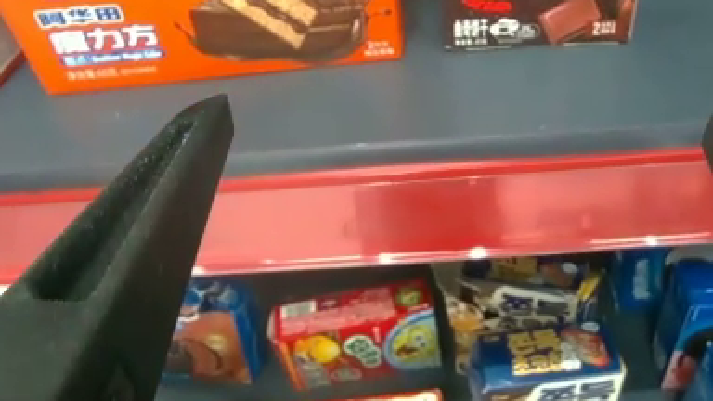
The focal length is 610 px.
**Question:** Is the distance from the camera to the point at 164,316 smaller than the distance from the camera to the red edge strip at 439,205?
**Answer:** yes

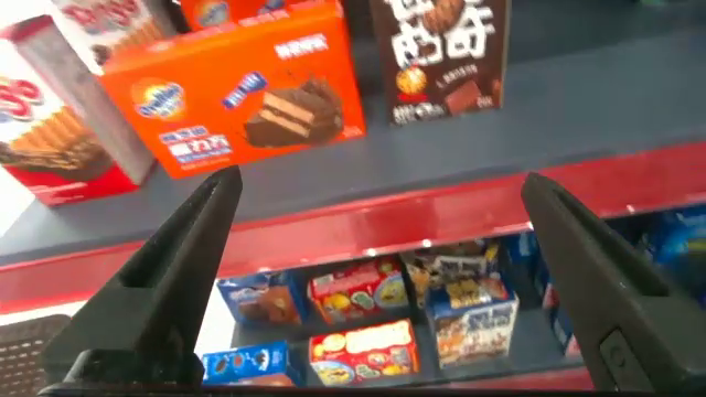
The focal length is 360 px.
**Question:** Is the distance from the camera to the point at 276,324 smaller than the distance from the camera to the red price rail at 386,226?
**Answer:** no

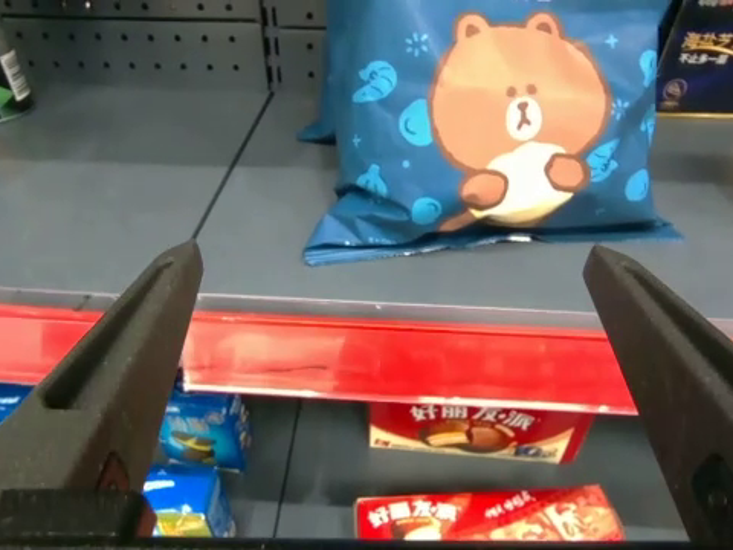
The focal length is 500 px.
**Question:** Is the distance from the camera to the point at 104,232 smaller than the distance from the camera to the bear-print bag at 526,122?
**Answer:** no

